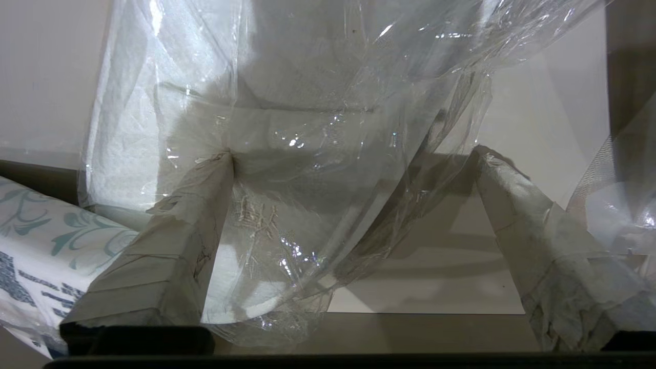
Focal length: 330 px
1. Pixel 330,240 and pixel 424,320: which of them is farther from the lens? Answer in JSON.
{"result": "pixel 424,320"}
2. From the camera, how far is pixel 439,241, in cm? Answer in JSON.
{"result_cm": 14.5}
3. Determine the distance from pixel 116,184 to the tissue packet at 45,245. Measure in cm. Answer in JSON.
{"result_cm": 3.5}
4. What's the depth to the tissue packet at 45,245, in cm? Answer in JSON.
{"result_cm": 13.2}
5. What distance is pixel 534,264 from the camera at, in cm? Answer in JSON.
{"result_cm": 8.8}
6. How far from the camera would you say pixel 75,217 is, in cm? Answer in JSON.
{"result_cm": 14.3}
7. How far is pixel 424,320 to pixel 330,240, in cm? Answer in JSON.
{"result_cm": 7.1}
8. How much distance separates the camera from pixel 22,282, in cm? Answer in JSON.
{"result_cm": 13.5}
